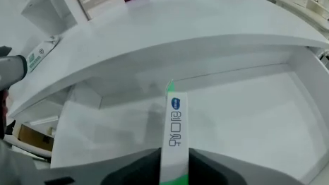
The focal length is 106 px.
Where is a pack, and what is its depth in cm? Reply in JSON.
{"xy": [175, 133], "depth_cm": 9.8}
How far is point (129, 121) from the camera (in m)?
0.195
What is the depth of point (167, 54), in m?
0.100
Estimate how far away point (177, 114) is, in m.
0.106
